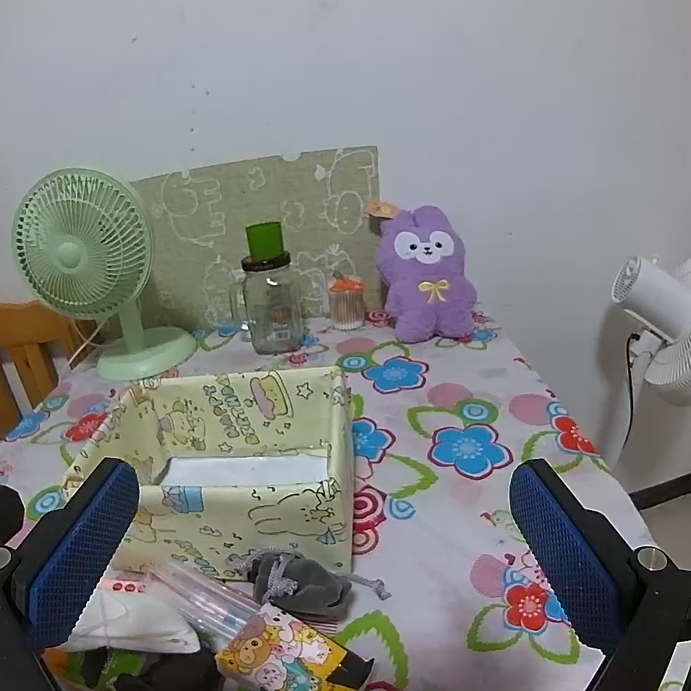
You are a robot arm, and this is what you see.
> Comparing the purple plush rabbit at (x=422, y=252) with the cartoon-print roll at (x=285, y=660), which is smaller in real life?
the cartoon-print roll
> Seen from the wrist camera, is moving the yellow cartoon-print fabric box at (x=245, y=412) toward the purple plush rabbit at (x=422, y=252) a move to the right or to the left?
right
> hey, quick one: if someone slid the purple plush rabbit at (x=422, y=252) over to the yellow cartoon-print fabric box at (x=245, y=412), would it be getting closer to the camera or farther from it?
closer
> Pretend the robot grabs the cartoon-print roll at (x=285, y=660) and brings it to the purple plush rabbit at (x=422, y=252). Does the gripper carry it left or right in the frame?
right
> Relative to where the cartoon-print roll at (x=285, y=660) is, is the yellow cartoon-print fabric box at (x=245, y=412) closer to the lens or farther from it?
farther
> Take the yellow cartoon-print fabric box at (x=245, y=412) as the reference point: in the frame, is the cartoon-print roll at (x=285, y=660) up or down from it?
down
